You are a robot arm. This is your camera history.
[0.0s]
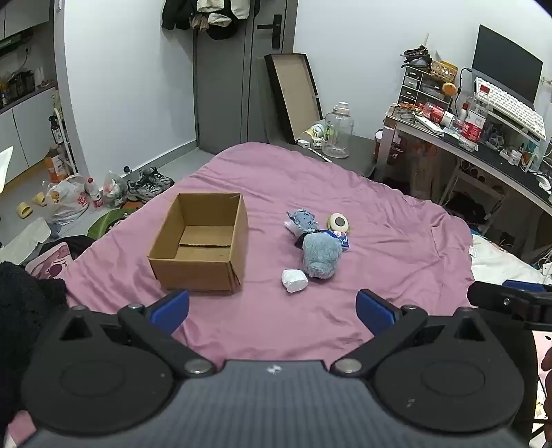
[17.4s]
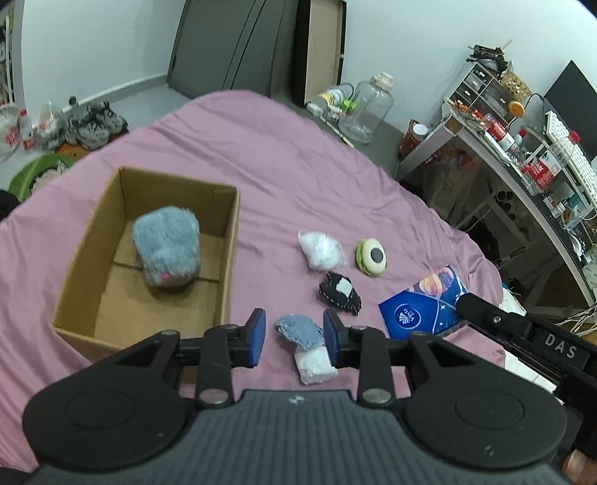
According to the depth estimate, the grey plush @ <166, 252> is 25 cm from the camera.
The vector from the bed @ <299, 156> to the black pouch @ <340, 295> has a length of 32 cm.
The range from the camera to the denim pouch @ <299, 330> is 30 cm.
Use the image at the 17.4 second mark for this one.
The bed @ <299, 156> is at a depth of 55 cm.
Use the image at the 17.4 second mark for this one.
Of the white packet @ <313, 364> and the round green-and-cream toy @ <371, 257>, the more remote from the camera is the round green-and-cream toy.
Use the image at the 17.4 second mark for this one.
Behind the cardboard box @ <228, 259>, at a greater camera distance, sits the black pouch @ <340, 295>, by 11 cm.
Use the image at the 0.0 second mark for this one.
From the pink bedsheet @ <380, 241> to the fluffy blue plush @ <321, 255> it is 22 cm.
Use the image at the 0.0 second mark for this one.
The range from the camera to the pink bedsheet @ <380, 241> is 60 cm.
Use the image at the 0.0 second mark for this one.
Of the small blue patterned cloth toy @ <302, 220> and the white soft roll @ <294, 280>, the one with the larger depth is the small blue patterned cloth toy.
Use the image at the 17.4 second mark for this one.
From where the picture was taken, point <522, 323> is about 12 cm away.
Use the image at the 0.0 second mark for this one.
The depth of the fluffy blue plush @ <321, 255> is 48 cm.
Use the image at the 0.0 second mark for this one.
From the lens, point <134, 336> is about 7 cm away.
